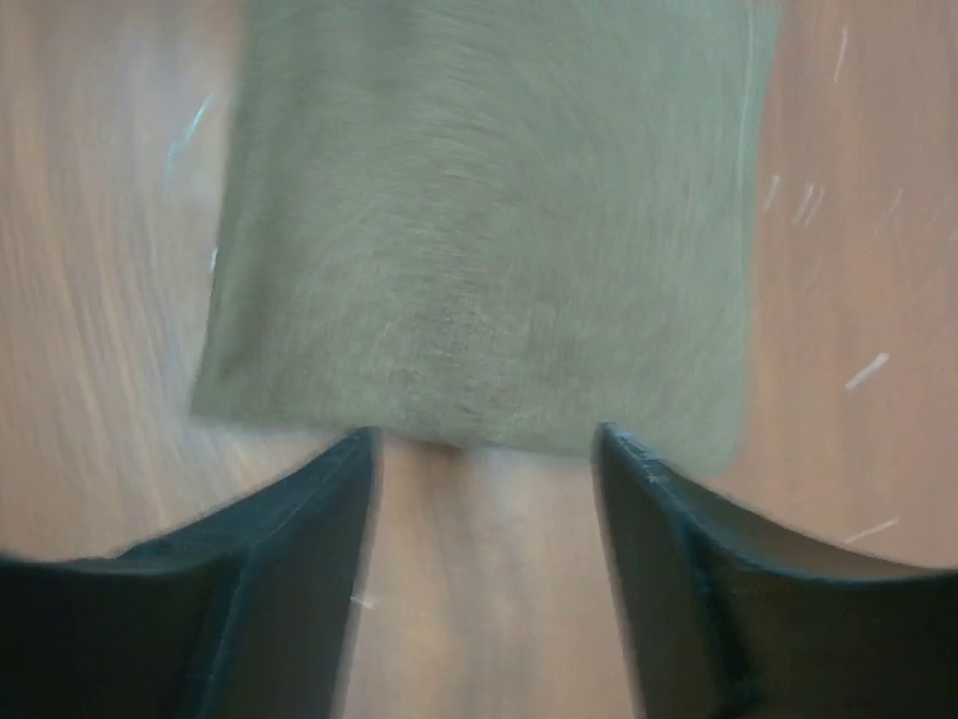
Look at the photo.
What distance is the cloth near (490, 202) from the robot's fingertips in mm?
Answer:
About 154 mm.
